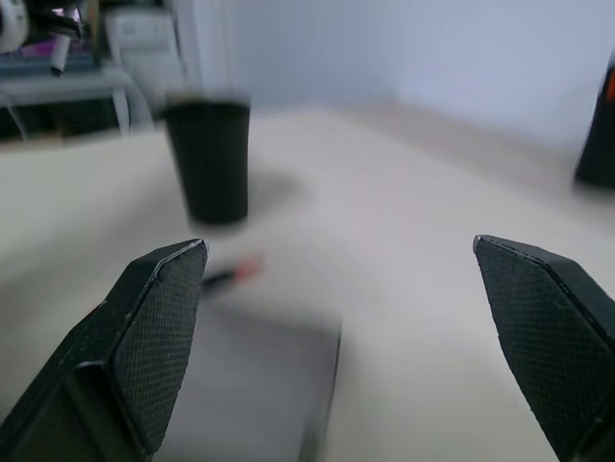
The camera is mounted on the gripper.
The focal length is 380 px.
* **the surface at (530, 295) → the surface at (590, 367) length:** 1.7 centimeters
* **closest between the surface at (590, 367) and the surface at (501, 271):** the surface at (590, 367)
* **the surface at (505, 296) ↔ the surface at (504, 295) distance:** 0.1 centimeters
